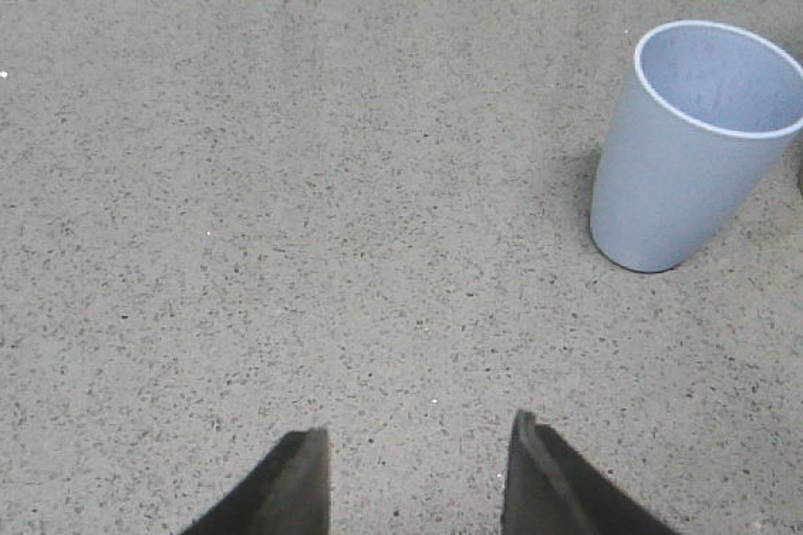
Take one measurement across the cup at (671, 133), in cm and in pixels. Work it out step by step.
Physical size ≈ 7.1 cm
Edges: (622, 93), (746, 195)
Size in the image = √((746 - 622)² + (195 - 93)²) = 161 px
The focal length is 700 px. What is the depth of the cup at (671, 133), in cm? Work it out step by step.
Depth = focal length × physical size / size in the image = 700 × 7.1 / 161 = 30.9 cm
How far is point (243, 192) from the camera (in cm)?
37.6
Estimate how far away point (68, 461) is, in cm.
28.3
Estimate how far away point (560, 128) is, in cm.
43.1
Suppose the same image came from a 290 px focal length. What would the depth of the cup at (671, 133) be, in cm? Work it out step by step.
Depth = focal length × physical size / size in the image = 290 × 7.1 / 161 = 12.8 cm
